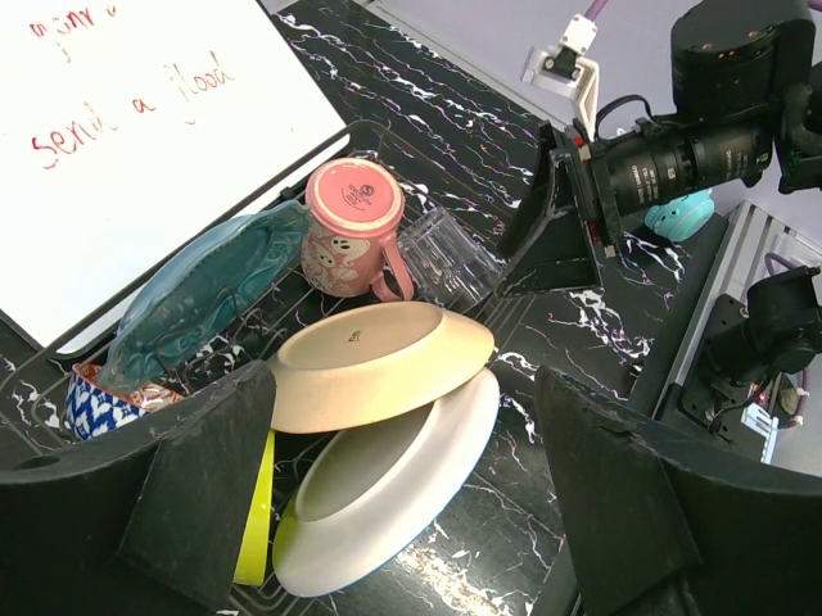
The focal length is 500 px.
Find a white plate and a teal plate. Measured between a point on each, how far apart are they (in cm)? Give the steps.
White plate: pixel (380, 481), depth ≈ 29.6 cm
Teal plate: pixel (233, 263), depth ≈ 40.7 cm
Difference in the image plane ≈ 18.9 cm
Depth difference = 40.7 − 29.6 = 11.1 cm
Straight-line distance = √(difference in the image plane² + depth difference²) = √(18.9² + 11.1²) = 21.9 cm
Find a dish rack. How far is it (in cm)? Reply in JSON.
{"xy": [32, 392], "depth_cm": 43.3}
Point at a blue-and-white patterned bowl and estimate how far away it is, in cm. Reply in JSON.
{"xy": [95, 411], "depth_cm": 32.8}
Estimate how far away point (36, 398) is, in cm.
42.8
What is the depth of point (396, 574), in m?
0.43
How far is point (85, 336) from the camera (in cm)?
41.9
